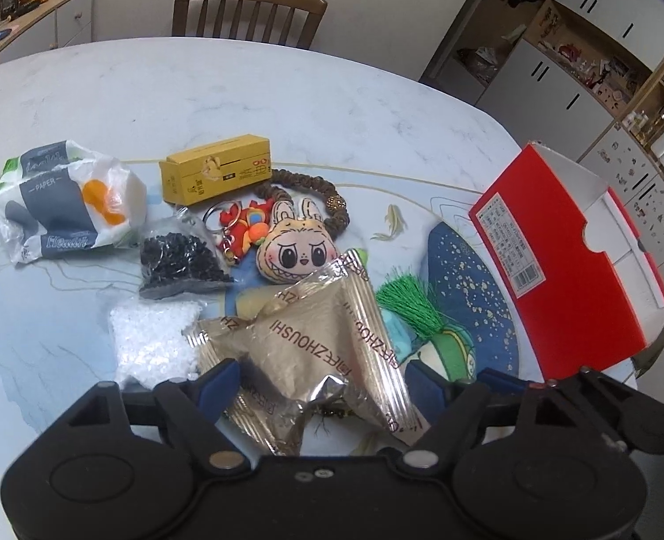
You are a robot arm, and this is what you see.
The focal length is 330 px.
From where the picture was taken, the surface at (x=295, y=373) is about 5.5 inches away.
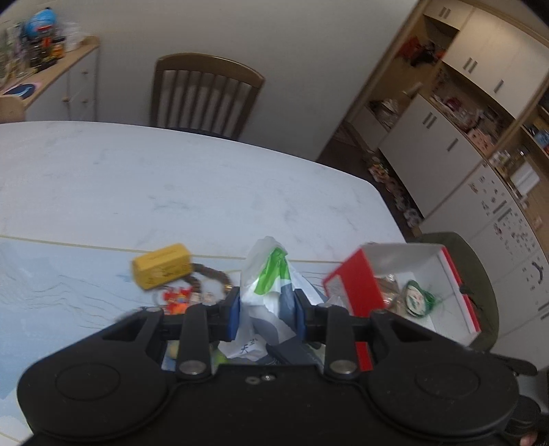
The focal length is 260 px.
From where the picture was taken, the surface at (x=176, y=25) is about 27.8 inches away.
